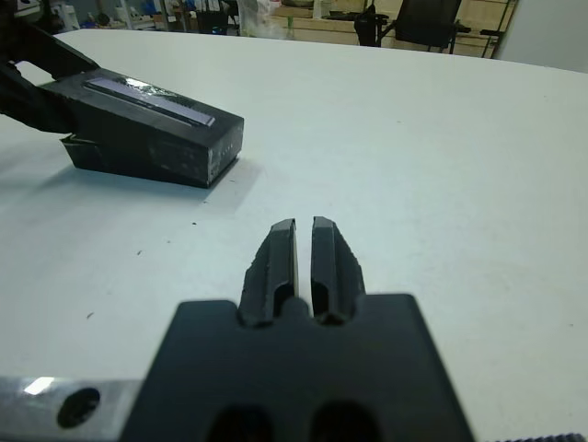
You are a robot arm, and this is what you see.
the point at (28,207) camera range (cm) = 17.1
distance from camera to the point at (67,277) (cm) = 13.1
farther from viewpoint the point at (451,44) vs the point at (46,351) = point at (451,44)
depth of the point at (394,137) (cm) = 25.6
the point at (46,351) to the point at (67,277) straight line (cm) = 3.8
